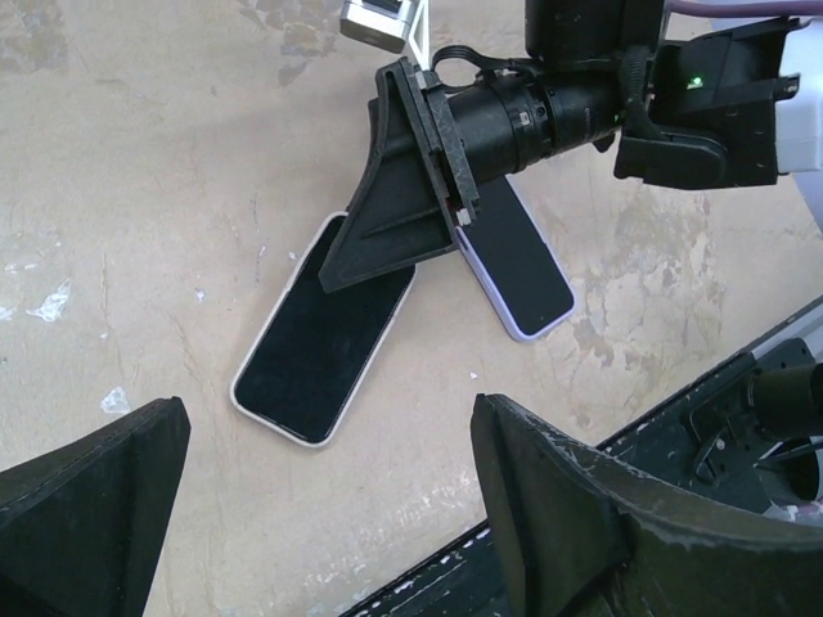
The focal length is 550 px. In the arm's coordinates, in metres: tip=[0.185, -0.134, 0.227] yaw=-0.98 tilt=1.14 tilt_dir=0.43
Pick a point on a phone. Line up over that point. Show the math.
Phone: at (323, 333)
Going straight down, the gripper lands at: (225, 444)
Gap right in the picture ≈ 0.059 m
Gap up in the picture ≈ 0.075 m
Picture right, in the arm's axes = (cos(yaw), sin(yaw)) = (cos(-0.98), sin(-0.98)) = (0.557, -0.830)
Picture up, in the arm's axes = (-sin(yaw), cos(yaw)) = (0.830, 0.557)
Move = gap right × picture right + gap up × picture up = 0.059 × (0.557, -0.830) + 0.075 × (0.830, 0.557) = (0.095, -0.007) m
New position = tip + move = (0.185, -0.134) + (0.095, -0.007) = (0.280, -0.141) m
Length of the move = √(0.095² + (-0.007)²) = 0.095 m
Lined up to begin with (within 0.02 m)? 0.095 ≥ 0.02, so no
